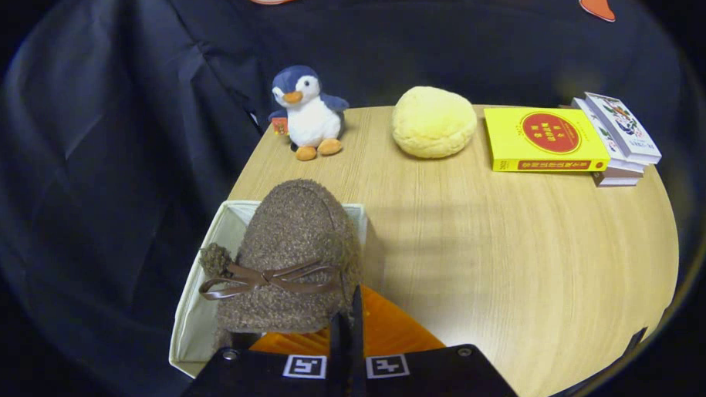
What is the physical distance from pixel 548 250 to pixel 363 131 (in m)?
0.501

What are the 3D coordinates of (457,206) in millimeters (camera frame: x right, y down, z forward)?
(183, 17, 417)

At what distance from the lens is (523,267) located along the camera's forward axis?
0.316m

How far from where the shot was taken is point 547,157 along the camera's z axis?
1.196 ft

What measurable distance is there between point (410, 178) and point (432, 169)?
51 millimetres

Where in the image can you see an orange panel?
(391,331)

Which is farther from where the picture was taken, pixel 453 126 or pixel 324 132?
pixel 324 132

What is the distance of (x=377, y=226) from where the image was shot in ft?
1.411

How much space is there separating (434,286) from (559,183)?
339mm

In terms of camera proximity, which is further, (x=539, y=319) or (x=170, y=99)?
(x=170, y=99)

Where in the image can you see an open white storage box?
[192,319]

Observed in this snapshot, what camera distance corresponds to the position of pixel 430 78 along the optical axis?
61.2cm

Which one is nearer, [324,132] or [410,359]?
[410,359]

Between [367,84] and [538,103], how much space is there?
528 millimetres

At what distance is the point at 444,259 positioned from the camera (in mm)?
365

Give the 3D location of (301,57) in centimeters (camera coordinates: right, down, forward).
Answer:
(-16.1, -50.5, 66.5)

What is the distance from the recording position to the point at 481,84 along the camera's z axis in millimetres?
570

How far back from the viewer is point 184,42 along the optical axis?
56.8cm

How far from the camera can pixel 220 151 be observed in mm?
864
